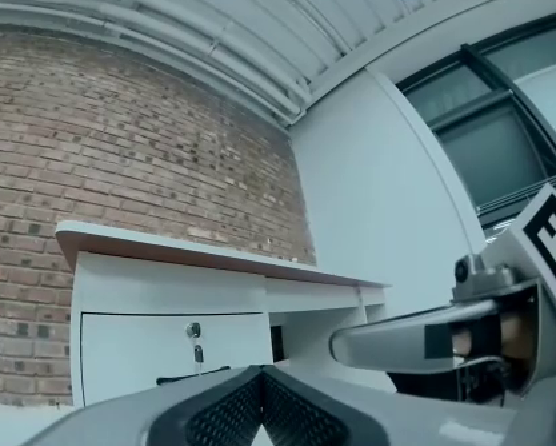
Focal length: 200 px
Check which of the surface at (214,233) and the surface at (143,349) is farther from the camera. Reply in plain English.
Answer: Looking at the surface at (214,233) and the surface at (143,349), the one further back is the surface at (214,233).
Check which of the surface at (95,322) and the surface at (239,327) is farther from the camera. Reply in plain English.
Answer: Looking at the surface at (95,322) and the surface at (239,327), the one further back is the surface at (239,327).
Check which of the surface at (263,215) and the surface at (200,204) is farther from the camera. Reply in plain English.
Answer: Looking at the surface at (263,215) and the surface at (200,204), the one further back is the surface at (263,215).
